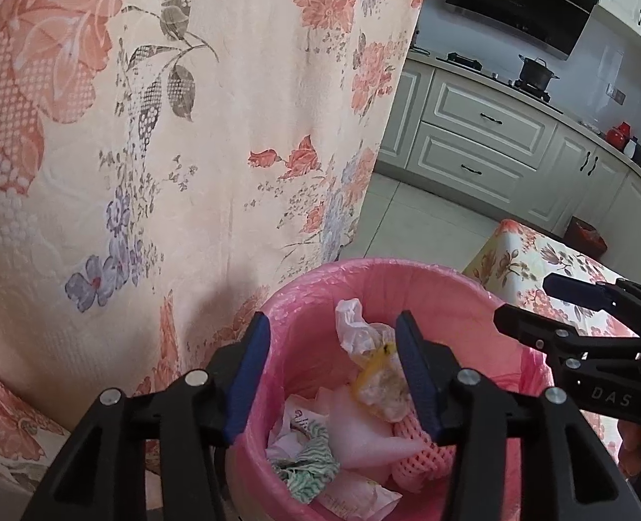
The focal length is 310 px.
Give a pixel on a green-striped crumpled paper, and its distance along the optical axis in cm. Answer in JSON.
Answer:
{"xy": [308, 464], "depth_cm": 20.4}

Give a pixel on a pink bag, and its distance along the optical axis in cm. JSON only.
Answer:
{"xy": [439, 280], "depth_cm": 26.2}

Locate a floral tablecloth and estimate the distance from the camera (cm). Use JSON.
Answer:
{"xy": [161, 116], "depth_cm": 12.3}

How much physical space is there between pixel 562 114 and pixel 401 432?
5.603 ft

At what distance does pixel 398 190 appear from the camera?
171.8 centimetres

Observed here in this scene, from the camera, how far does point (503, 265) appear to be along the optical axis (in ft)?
1.390

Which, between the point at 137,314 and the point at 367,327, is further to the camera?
the point at 367,327

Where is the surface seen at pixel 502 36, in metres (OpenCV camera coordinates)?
(1.159, -1.429, 1.313)

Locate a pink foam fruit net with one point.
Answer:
(422, 459)

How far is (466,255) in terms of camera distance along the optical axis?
1391 millimetres

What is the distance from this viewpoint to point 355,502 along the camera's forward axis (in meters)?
0.217

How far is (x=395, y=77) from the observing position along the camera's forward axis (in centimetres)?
47.7

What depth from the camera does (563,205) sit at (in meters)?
1.373

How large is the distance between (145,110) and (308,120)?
16.9 cm

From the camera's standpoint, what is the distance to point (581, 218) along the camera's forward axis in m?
1.350

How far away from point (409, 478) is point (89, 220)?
0.314m

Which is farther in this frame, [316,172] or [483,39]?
[483,39]

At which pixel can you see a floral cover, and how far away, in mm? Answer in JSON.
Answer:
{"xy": [549, 265], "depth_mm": 417}

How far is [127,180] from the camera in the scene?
0.100m

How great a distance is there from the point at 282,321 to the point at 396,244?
4.025ft

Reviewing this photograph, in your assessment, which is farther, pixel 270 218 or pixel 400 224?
pixel 400 224

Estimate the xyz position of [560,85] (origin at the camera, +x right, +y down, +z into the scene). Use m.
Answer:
(1.582, -1.139, 1.308)
